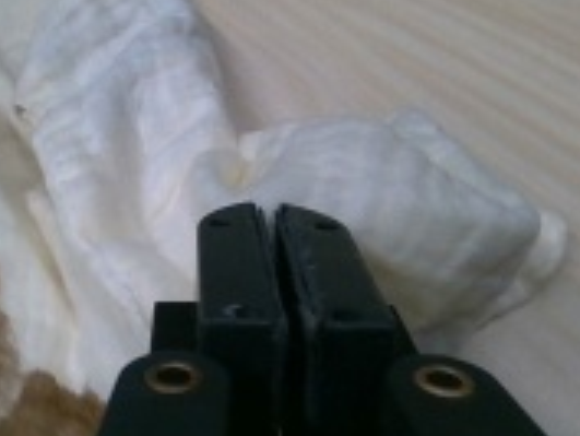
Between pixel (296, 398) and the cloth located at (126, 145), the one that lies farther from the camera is the cloth located at (126, 145).
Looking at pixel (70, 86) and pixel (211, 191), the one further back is pixel (70, 86).
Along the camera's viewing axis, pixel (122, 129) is 16.2 cm out.
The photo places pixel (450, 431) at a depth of 6.4 cm.
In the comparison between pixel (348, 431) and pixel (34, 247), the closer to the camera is pixel (348, 431).
